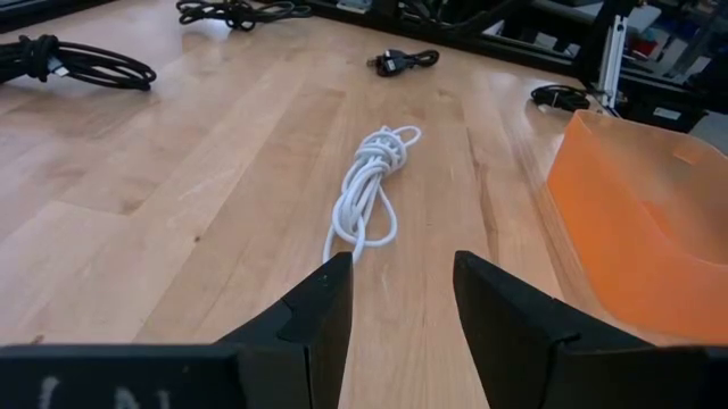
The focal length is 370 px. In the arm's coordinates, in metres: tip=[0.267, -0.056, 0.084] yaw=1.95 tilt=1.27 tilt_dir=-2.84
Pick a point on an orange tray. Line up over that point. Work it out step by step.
Orange tray: pixel (637, 216)
Going straight down, the gripper lands: below the image
Gap right in the image: about 0.164 m
Gap up in the image: about 0.097 m
Image right, in the arm's axes = (cos(yaw), sin(yaw)) = (cos(1.95), sin(1.95)) = (-0.370, 0.929)
Image up, in the arm's axes = (-sin(yaw), cos(yaw)) = (-0.929, -0.370)
Move = gap right * image right + gap up * image up = 0.164 * (-0.370, 0.929) + 0.097 * (-0.929, -0.370) = (-0.151, 0.116) m
Target = tip + move = (0.267, -0.056) + (-0.151, 0.116) = (0.116, 0.060) m
Length of the move = sqrt((-0.151)^2 + 0.116^2) = 0.190 m
Lined up before moving (within 0.02 m)? 0.190 >= 0.02, so no
